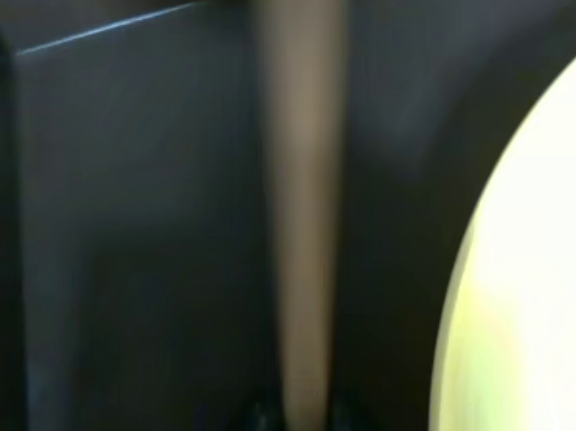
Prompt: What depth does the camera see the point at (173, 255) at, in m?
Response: 0.10 m.

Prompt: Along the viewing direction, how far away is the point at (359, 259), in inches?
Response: 4 in.

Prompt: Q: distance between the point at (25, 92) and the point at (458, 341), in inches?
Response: 4 in.

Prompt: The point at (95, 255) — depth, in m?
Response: 0.10 m.

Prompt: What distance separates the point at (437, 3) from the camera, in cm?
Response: 11 cm.

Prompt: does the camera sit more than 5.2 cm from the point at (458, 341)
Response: Yes.

